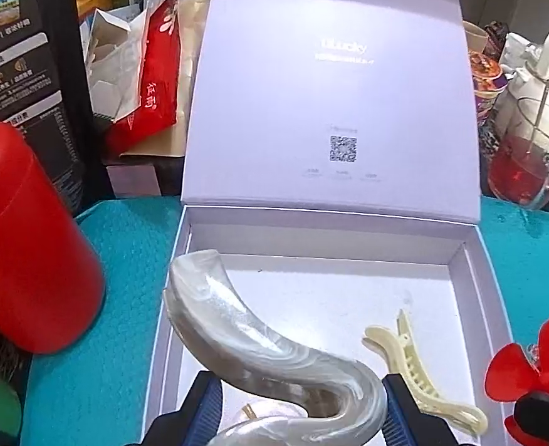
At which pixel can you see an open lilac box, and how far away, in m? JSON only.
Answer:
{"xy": [483, 308], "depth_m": 0.246}

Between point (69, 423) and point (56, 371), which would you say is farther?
point (56, 371)

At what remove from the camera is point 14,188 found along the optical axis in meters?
0.18

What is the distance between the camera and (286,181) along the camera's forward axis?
0.27 m

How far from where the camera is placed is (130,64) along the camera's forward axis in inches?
11.37

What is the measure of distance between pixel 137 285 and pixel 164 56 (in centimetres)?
18.8

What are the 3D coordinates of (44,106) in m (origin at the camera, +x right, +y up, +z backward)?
(-0.170, 0.093, -0.242)

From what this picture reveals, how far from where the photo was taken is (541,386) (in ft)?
0.35

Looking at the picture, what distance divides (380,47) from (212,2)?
0.473 ft

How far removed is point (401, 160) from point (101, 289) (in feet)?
0.81

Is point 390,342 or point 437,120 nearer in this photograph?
point 390,342

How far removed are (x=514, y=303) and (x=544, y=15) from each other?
2037 mm

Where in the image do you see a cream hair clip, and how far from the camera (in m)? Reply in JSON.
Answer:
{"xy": [423, 377], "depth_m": 0.228}

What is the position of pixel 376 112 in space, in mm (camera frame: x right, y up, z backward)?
(75, 85, -275)

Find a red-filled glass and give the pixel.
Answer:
(527, 164)

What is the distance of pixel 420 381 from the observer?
22.5 centimetres

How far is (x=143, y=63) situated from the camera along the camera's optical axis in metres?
0.29

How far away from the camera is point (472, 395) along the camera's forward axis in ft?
0.77

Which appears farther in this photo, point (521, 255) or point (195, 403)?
point (521, 255)

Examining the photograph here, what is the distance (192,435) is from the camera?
3.23 inches

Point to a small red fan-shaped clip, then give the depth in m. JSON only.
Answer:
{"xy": [543, 377], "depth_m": 0.106}
